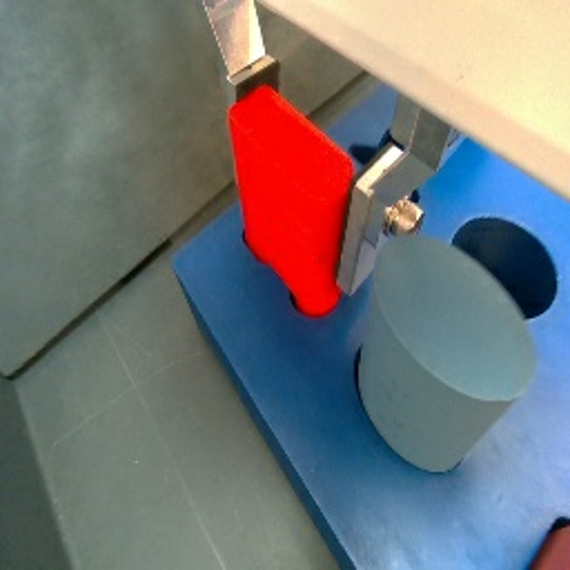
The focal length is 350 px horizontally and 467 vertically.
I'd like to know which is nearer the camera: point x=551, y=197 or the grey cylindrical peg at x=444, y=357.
the grey cylindrical peg at x=444, y=357
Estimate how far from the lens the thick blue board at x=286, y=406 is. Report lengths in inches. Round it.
5 inches
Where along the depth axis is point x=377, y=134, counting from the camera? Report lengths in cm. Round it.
19 centimetres
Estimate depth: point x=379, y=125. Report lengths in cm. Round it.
20 centimetres
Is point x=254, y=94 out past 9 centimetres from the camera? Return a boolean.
true
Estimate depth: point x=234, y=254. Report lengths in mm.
168 millimetres
